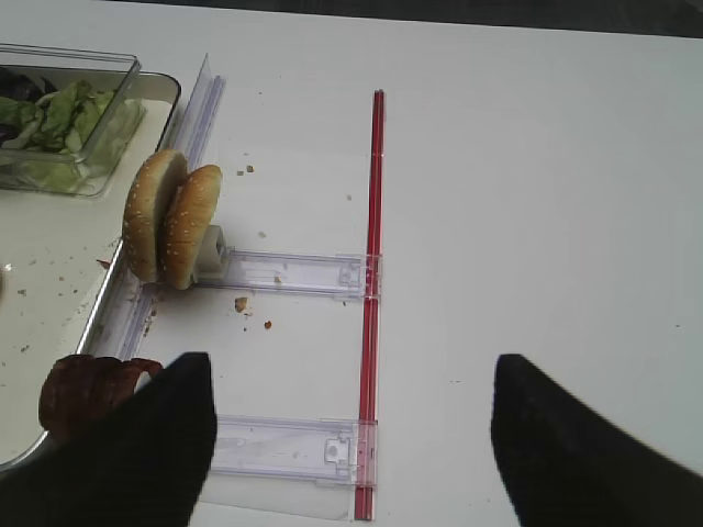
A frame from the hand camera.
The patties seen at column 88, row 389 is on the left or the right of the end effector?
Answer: left
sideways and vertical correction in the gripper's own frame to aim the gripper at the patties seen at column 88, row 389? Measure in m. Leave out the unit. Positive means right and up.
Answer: [-0.14, -0.10]
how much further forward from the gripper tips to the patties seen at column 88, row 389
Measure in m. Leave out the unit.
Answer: 0.13
